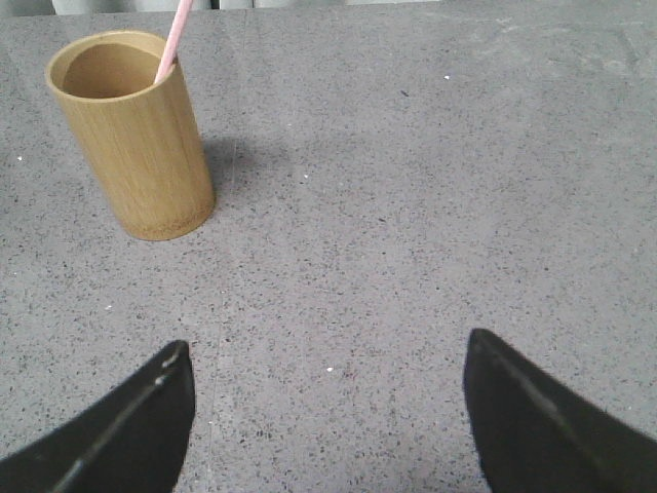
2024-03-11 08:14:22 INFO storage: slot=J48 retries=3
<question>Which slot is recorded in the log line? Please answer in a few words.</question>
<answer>Slot J48.</answer>
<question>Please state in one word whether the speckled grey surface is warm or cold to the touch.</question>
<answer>Indeterminable</answer>
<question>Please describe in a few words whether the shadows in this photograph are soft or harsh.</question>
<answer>The shadows are soft.</answer>
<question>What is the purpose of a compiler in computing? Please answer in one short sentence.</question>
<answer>A compiler translates source code into a form that a computer can execute.</answer>
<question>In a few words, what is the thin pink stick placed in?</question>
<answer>In the bamboo cup.</answer>
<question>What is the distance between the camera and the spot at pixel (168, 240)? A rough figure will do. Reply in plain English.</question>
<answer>The depth is 0.39 m.</answer>
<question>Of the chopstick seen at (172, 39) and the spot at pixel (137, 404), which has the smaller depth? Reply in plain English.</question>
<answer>The spot at pixel (137, 404) is nearer the lens.</answer>
